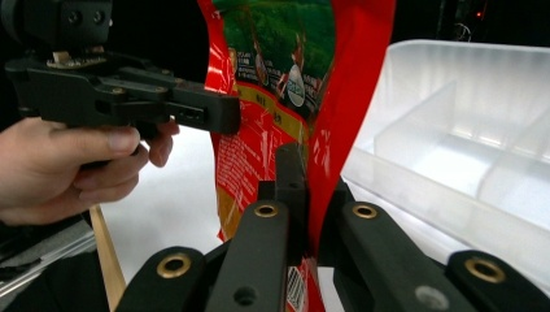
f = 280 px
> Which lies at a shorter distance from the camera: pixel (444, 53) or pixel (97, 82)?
Should be pixel (97, 82).
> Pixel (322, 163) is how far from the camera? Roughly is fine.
Estimated at 3 inches.
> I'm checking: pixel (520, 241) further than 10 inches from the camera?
no
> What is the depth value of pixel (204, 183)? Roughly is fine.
I'd say 13 inches.
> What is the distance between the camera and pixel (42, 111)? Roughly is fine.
About 6 inches from the camera.
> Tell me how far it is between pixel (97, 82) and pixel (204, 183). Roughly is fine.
Roughly 7 inches.
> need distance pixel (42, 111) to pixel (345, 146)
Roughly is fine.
About 7 inches apart.
